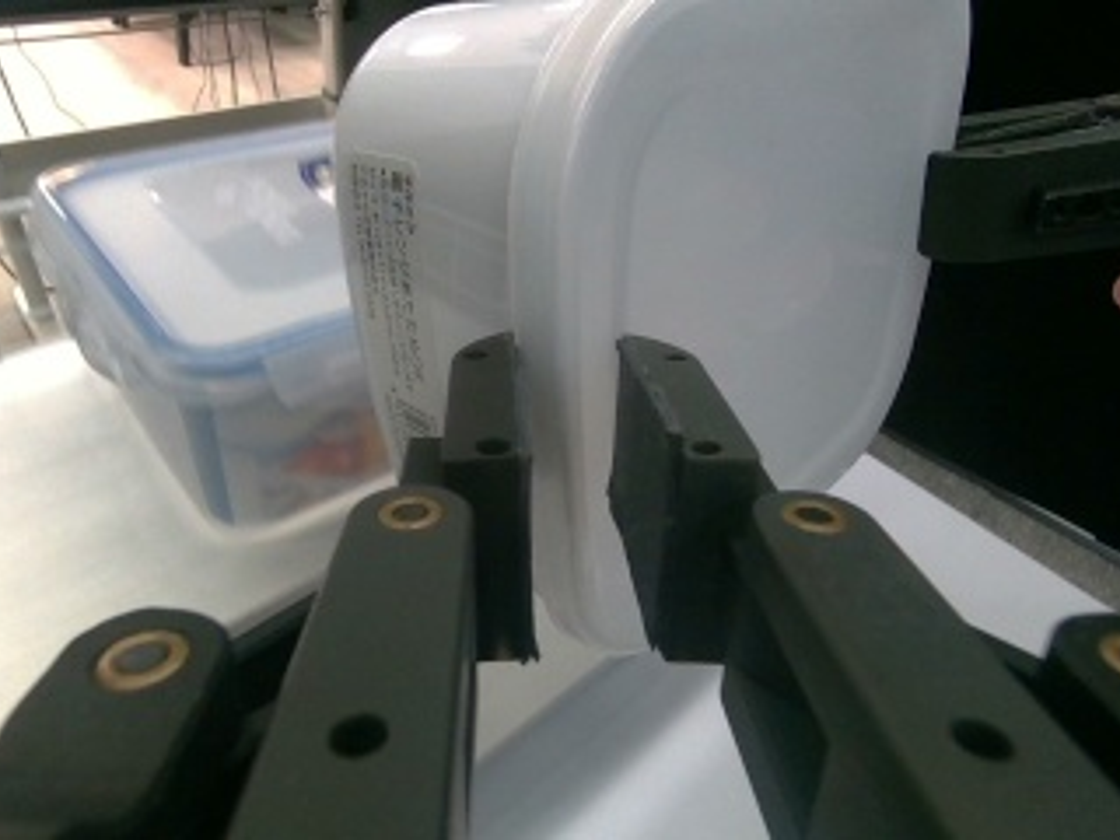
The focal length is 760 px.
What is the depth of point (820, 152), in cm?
16.1
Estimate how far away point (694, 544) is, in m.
0.09
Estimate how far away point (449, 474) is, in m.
0.08
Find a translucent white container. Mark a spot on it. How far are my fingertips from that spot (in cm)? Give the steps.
Where the fingertips would meet: pixel (587, 463), depth ~ 11.2 cm
Translucent white container: pixel (635, 166), depth ~ 11.9 cm
Forward = object depth - fingertip depth = 11.9 - 11.2 = 0.7 cm
Right of the fingertips ~ 0.8 cm
Down from the fingertips ~ -4.6 cm
Distance = sqrt(forward**2 + right**2 + down**2) = sqrt(0.7**2 + 0.8**2 + (-4.6)**2) = 4.7 cm
